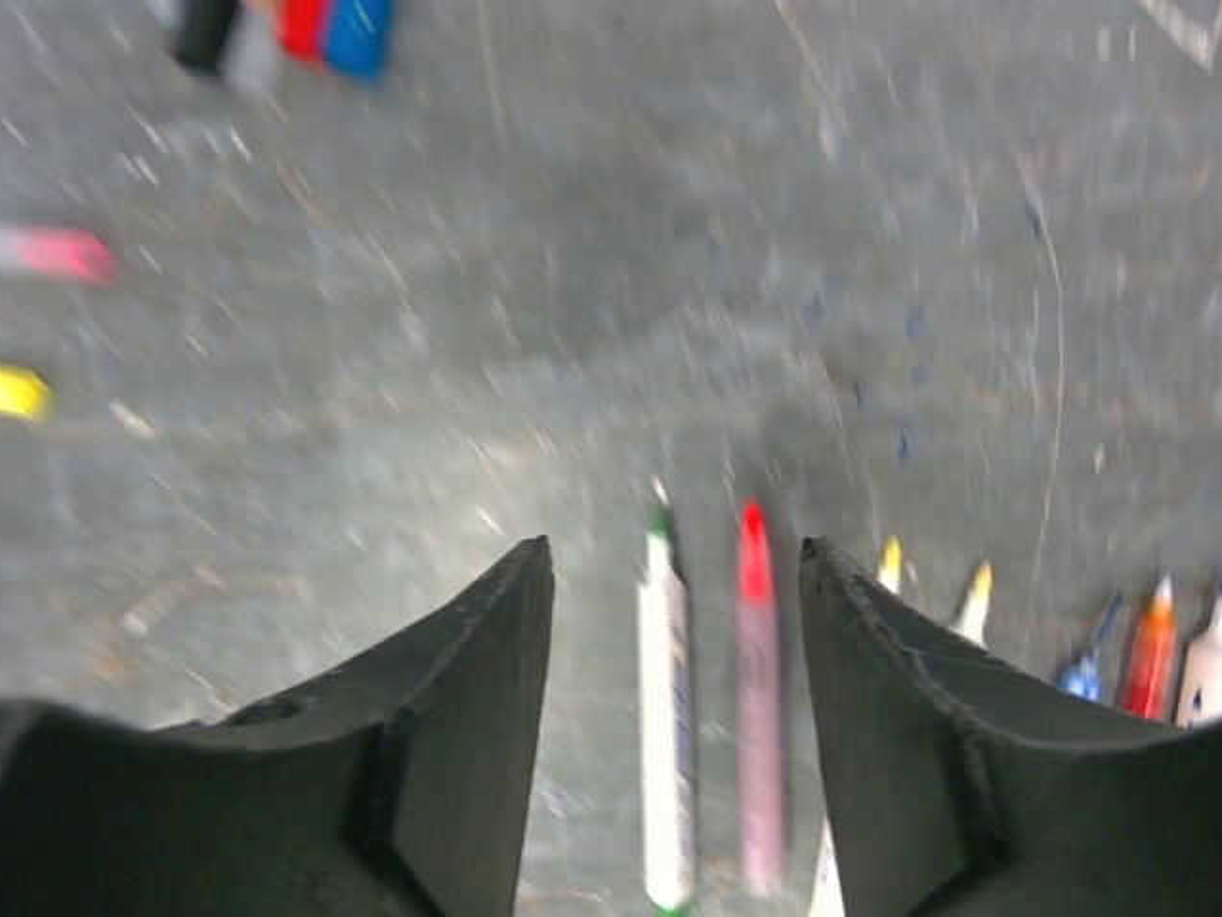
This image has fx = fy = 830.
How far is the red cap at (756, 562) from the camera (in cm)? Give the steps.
True size ≈ 2.8 cm
Edge pixels: (756, 501), (756, 602)
Size in the image = 602 - 501 = 101 px
Depth = focal length × true size / size in the image = 830 × 2.8 / 101 = 23.0 cm
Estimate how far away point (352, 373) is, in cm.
24.3
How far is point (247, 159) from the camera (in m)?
0.246
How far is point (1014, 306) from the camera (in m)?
0.222
